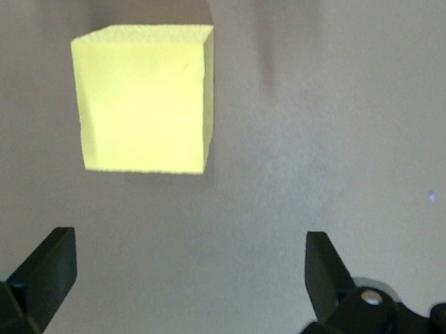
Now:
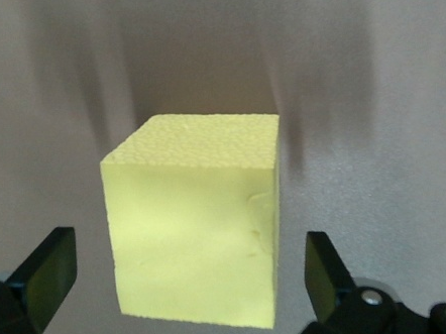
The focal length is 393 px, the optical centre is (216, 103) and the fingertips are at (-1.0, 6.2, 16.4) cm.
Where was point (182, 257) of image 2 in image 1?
[134, 117]
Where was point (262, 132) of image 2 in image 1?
[199, 31]
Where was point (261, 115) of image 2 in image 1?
[199, 25]
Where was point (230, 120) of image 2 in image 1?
[174, 27]
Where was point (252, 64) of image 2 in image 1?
out of view
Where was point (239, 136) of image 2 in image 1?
[180, 33]
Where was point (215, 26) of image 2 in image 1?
out of view
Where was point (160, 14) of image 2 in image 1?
out of view
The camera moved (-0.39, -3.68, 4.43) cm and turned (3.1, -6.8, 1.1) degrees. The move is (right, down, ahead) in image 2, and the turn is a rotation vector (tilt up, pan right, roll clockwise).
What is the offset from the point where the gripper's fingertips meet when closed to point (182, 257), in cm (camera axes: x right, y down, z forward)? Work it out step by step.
Match in image 1: (134, 117)
Lens distortion: small
Corrected for the turn = (134, 117) rotated by (-3.1, 6.8, -1.1) degrees = (182, 139)
Parallax in y = 139 - 257 = -118 px
Pixels from centre = 139 - 103 = 36 px
Depth = (focal length * move down - pixels from centre * move ahead) / parallax = (393 * (-3.68) - 36 * 4.43) / (-118) = (-1446.24 - 159.48) / (-118) = -1605.72 / (-118) = 13.6 cm
Right of the camera = (x - centre x) * depth / focal length = (182 - 216) * 13.6 / 393 = -1.2 cm
Down from the camera = (y - centre y) * depth / focal length = (257 - 103) * 13.6 / 393 = 5.3 cm
Offset = (right, down, depth) - fingertips = (-1.2, 5.3, 13.6) - (-1.0, 6.2, 16.4) = (-0.2, -0.9, -2.8) cm
Between the fingers? maybe
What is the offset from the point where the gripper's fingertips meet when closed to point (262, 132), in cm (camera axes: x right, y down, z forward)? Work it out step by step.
Match in image 1: (199, 31)
Lens distortion: small
Corrected for the turn = (199, 31) rotated by (-3.1, 6.8, -1.1) degrees = (244, 53)
Parallax in y = 53 - 132 = -79 px
Pixels from centre = 53 - 103 = -50 px
Depth = (focal length * move down - pixels from centre * move ahead) / parallax = (393 * (-3.68) - (-50) * 4.43) / (-79) = (-1446.24 - (-221.5)) / (-79) = -1224.74 / (-79) = 15.5 cm
Right of the camera = (x - centre x) * depth / focal length = (262 - 216) * 15.5 / 393 = 1.8 cm
Down from the camera = (y - centre y) * depth / focal length = (132 - 103) * 15.5 / 393 = 1.1 cm
Offset = (right, down, depth) - fingertips = (1.8, 1.1, 15.5) - (-1.0, 6.2, 16.4) = (2.8, -5.1, -0.9) cm
Between the fingers? no
